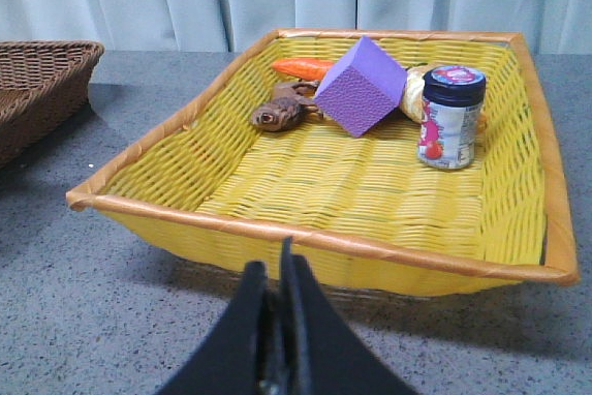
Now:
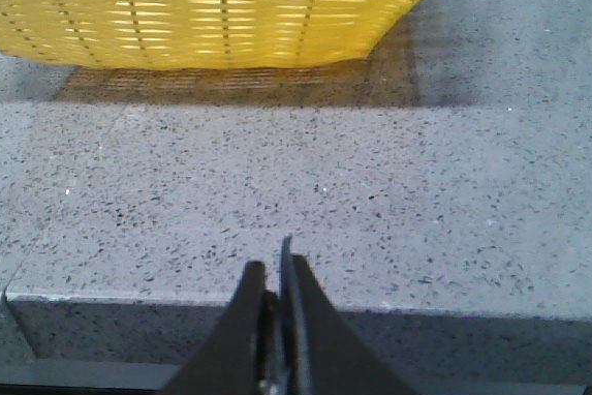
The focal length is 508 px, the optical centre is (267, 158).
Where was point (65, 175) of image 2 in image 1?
hidden
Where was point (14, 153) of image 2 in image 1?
[162, 355]
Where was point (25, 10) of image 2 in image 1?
[182, 236]
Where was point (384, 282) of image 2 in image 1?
out of view
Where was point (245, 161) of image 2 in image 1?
out of view
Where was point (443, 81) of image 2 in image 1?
[547, 318]
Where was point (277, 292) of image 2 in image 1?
on the gripper
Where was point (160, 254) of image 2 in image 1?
out of view
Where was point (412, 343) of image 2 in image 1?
out of view
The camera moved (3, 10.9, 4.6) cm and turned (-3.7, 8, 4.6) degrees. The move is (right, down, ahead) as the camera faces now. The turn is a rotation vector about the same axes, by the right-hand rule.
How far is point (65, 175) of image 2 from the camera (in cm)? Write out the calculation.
Match in image 1: hidden, so can't triangulate
Depth ≈ 24.4 cm
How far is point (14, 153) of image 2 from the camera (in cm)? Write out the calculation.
Match in image 1: (162, 355)
Lens distortion: small
Corrected for the turn = (162, 355) rotated by (3.7, -8, -4.6) degrees = (104, 335)
Parallax in y = 335 − 153 = 182 px
Pixels from centre = 335 − 158 = 177 px
Depth = (focal length × move down − pixels from centre × move ahead) / parallax = (508 × 10.9 − 177 × 4.6) / 182 = (5537.2 − 814.2) / 182 = 4723 / 182 = 26.0 cm
